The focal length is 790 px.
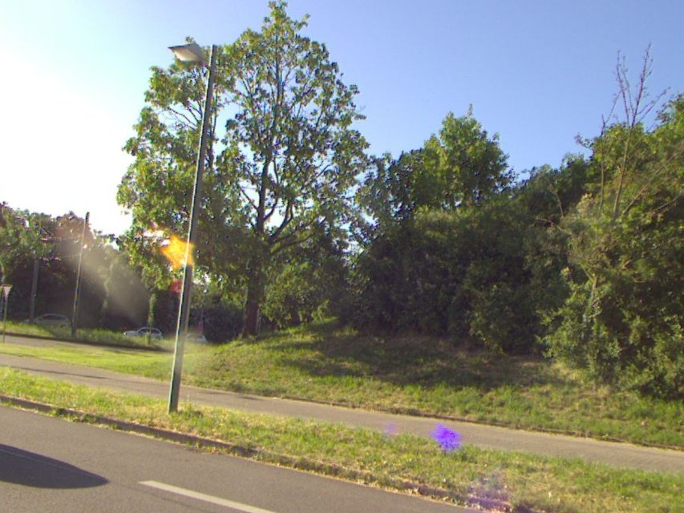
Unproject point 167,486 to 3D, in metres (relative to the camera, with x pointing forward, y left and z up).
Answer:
(8.25, 1.88, -2.38)

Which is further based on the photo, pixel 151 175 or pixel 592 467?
pixel 151 175

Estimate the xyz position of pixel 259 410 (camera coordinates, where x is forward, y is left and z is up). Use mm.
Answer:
(16059, 1701, -3060)

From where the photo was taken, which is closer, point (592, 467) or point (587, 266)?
point (592, 467)

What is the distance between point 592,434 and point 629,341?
373cm

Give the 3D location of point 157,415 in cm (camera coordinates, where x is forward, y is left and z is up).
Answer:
(1311, 315, -260)

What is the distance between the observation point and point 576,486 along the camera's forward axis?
9.88m

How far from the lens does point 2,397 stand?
13983 mm

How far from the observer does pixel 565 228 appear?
20228mm

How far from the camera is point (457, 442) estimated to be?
1332cm

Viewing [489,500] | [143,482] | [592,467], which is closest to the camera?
[143,482]

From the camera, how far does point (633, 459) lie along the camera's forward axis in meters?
13.0

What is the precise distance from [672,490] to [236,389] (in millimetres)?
12550

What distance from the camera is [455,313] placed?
22.9m

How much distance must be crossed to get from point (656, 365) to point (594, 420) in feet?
8.65

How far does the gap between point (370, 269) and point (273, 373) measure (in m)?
4.60

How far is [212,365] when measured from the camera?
24998 mm

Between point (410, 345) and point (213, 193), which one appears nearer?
point (410, 345)

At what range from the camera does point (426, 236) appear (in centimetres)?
2707

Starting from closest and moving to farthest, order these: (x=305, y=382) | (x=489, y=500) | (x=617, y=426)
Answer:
(x=489, y=500) → (x=617, y=426) → (x=305, y=382)

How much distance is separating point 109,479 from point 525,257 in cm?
1644

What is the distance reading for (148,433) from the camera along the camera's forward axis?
39.8 ft

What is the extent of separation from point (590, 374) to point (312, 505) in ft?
39.3
